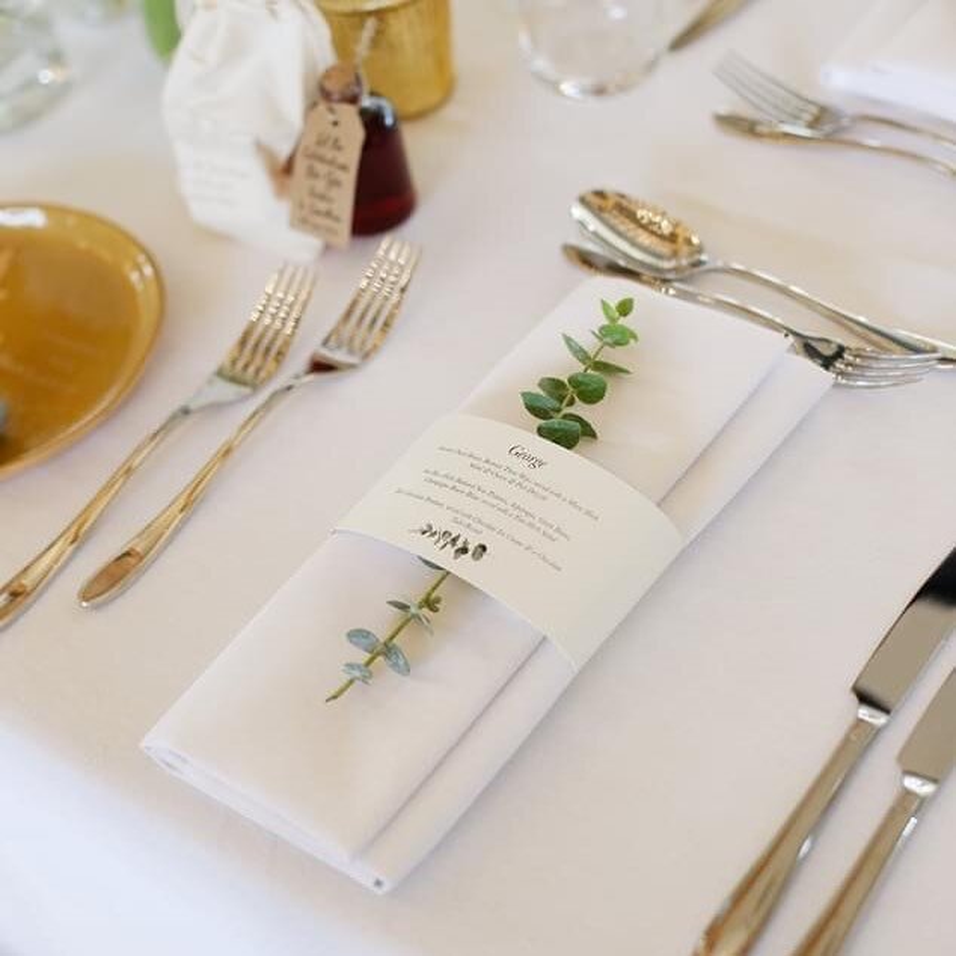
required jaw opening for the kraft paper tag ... 1.0 inches
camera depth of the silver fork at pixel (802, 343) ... 27.8 inches
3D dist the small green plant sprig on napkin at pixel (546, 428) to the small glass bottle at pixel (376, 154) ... 7.2 inches
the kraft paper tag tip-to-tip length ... 2.2 inches
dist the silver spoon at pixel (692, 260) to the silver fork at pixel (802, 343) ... 2.6 inches
